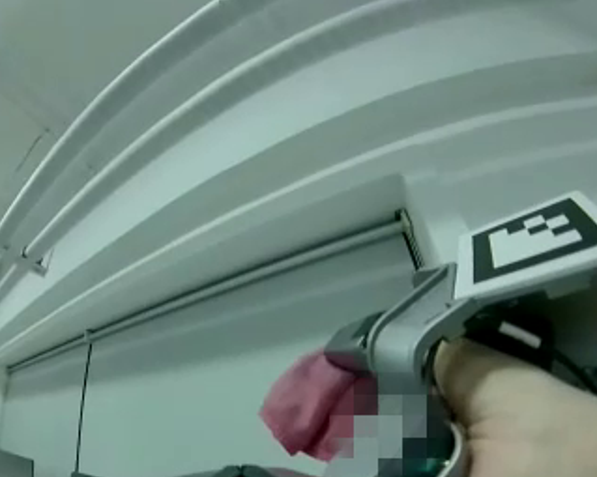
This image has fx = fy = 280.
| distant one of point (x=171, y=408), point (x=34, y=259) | Point (x=34, y=259). |
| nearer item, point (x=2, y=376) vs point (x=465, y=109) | Point (x=465, y=109). |
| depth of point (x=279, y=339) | 35.1 inches. |
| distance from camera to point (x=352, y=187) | 33.8 inches. |
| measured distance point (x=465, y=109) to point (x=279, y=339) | 37.0 inches. |
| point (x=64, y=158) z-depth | 31.4 inches. |
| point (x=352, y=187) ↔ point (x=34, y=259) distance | 59.8 inches. |
